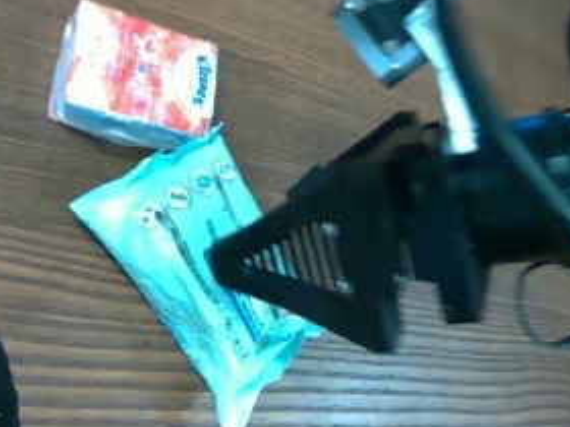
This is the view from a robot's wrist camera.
In order to be centred horizontally, the red-and-white packet would have to be shifted to the right.
As the camera sees it, getting the teal wipes pack at 178,202 to the red-and-white packet at 133,96 takes a move of 0.9 inches left, 1.9 inches up and 0.2 inches forward.
